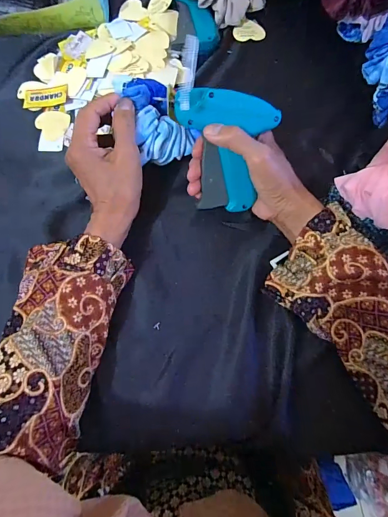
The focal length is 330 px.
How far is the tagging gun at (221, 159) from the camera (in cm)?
33.9
